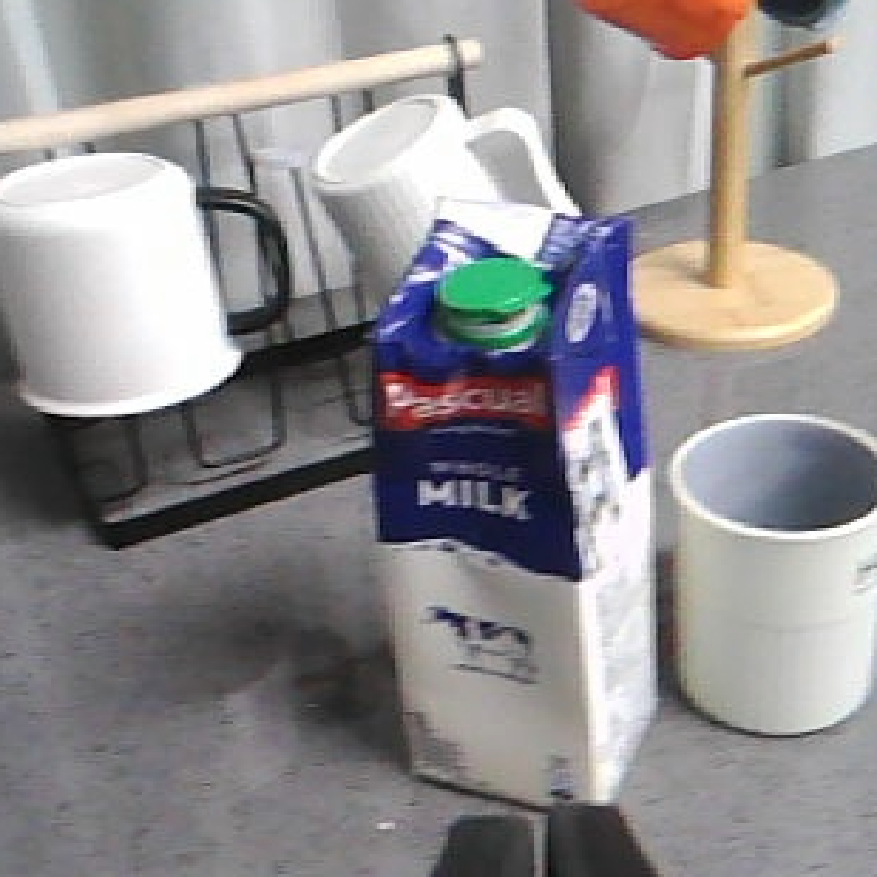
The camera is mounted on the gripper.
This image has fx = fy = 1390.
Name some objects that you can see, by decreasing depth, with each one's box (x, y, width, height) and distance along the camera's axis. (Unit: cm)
wooden mug tree: [633, 17, 204, 335]; 81.8 cm
white mug: [312, 94, 267, 204]; 60.4 cm
milk carton: [375, 204, 281, 602]; 42.2 cm

